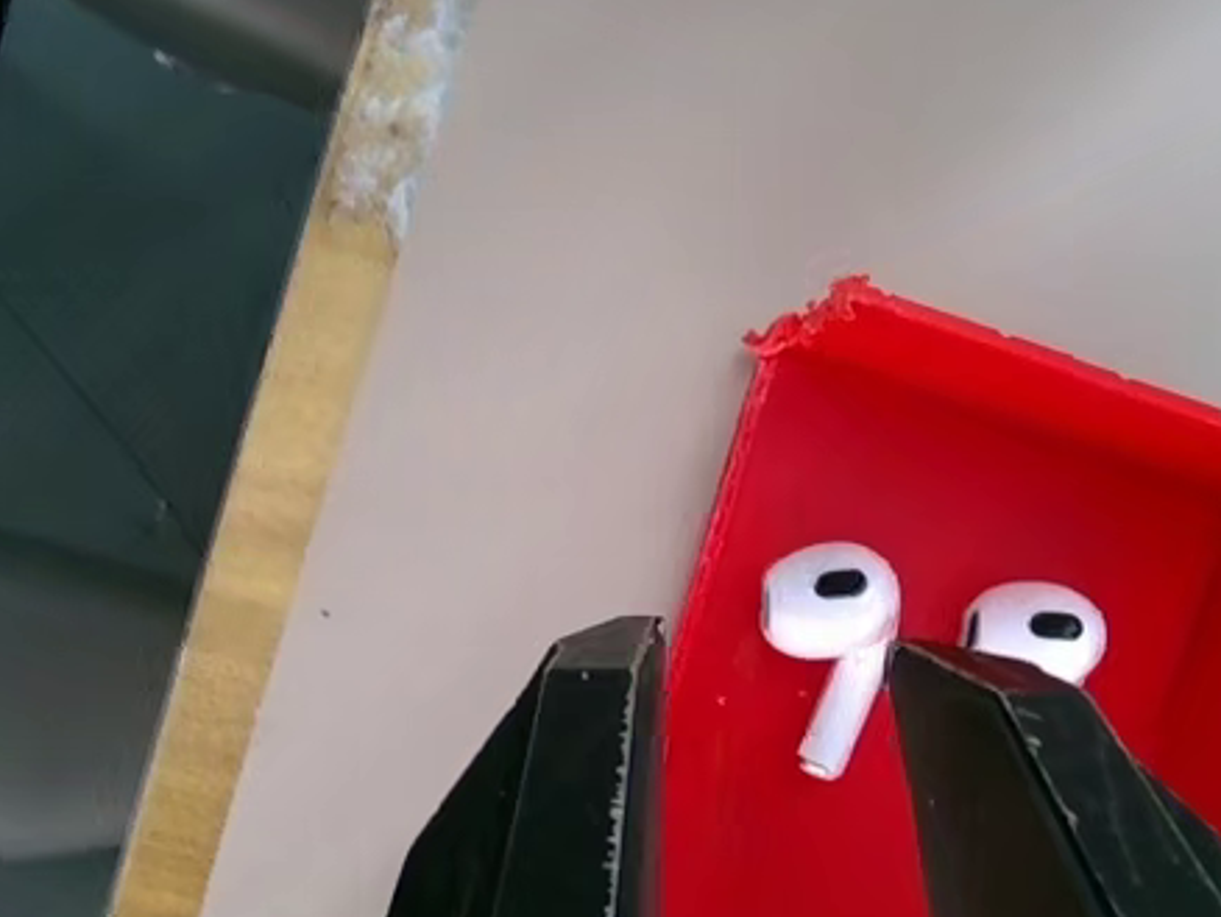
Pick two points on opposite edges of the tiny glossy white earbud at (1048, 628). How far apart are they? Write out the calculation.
Physical span ≈ 1.8 cm
Edges: (976, 602), (1104, 648)
Apparent span = √((1104 - 976)² + (648 - 602)²) = 136 px
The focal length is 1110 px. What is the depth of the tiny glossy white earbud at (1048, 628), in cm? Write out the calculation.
Depth = focal length × physical span / apparent span = 1110 × 1.8 / 136 = 14.7 cm
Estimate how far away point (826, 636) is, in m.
0.147
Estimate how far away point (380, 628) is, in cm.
15.2
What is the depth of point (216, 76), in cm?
33.4
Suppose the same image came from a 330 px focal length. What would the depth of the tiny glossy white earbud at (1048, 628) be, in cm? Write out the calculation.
Depth = focal length × physical span / apparent span = 330 × 1.8 / 136 = 4.4 cm
